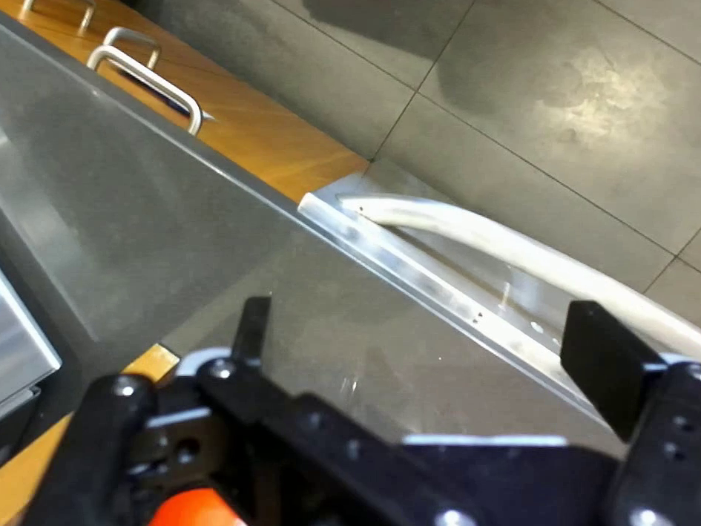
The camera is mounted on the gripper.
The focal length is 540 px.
Q: Would you say the dark counter @ (156, 211) lies more than 0.6 m from where the camera is? (yes/no)
A: no
Q: Distance of point (142, 296) from camera < 0.17 m? (yes/no)
A: no
Q: From the camera's point of view, which is nearer: point (41, 220) or point (162, 410)?
A: point (162, 410)
Q: Find the distance between point (440, 380) and the dark counter @ (156, 211). (in m) Number only.
A: 0.200
Q: If I'm looking through this camera, how far away is point (3, 198) in m? Number only.
A: 0.345
Q: Could you check if point (224, 452) is closer to the camera than 0.2 m? (yes/no)
A: yes
